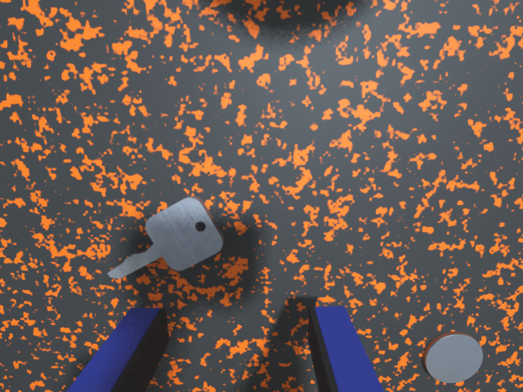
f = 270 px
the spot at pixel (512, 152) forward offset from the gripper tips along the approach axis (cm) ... 2
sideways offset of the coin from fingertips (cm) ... 9 to the right
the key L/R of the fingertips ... left
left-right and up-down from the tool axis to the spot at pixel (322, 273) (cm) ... 3 to the right, 1 up
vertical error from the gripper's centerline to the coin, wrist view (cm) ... 3 down
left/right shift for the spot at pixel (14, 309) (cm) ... 10 to the left
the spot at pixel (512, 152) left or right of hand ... right
